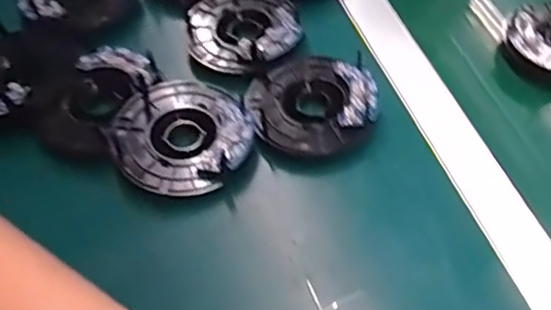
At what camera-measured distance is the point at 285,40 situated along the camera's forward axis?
0.480 m

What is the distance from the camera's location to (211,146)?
16.62 inches

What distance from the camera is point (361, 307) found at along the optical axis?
0.358 m

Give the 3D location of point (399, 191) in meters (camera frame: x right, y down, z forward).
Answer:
(0.088, 0.026, 0.390)

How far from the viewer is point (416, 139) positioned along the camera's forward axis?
0.404 m

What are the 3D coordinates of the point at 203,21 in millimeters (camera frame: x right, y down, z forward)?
(-61, -117, 516)

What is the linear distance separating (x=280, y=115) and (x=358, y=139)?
0.066 m

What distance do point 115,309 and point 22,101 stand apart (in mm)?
247

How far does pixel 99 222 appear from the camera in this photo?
1.512 ft

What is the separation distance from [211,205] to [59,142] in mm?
139

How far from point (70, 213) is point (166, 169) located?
0.109 meters

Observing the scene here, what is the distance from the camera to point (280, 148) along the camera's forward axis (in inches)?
16.71

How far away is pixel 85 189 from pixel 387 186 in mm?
242

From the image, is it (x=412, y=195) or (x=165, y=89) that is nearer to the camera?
(x=412, y=195)

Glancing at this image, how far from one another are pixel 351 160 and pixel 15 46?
302 mm

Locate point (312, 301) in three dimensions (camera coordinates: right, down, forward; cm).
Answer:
(2.5, 9.6, 36.1)

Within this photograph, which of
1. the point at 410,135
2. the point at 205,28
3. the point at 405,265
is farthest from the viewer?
the point at 205,28

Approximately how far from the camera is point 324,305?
0.360m

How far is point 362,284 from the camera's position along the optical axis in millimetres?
364

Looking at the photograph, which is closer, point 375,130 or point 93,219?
point 375,130

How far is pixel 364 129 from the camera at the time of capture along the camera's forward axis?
0.417 m

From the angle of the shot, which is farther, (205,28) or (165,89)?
(205,28)

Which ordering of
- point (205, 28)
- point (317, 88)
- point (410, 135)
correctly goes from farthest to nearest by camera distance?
1. point (205, 28)
2. point (317, 88)
3. point (410, 135)
